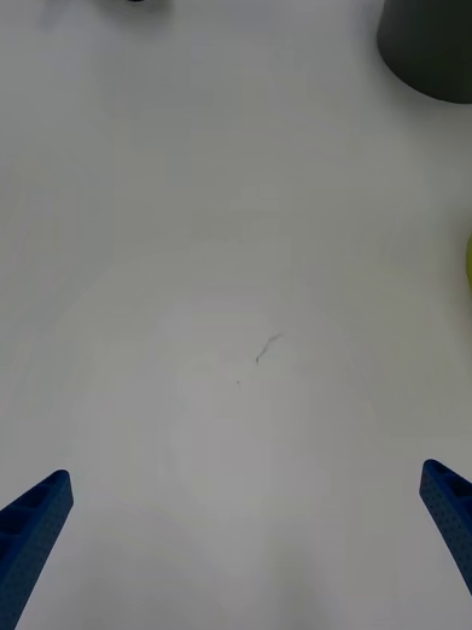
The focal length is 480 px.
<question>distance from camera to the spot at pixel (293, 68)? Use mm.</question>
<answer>~503 mm</answer>
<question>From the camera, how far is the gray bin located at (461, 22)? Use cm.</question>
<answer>~44.7 cm</answer>
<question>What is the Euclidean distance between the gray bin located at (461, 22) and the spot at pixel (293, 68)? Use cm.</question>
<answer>~15.9 cm</answer>
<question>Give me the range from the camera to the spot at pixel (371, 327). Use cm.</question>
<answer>~37.9 cm</answer>
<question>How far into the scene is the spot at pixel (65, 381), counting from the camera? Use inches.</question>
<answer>~12.8 in</answer>
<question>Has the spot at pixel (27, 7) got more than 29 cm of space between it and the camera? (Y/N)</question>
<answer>Y</answer>
